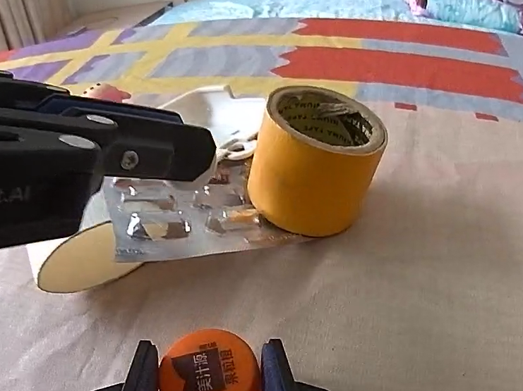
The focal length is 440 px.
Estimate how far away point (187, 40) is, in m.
0.325
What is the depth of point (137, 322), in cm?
14.5
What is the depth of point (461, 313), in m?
0.124
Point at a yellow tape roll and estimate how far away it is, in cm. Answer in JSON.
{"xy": [317, 153], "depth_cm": 12.8}
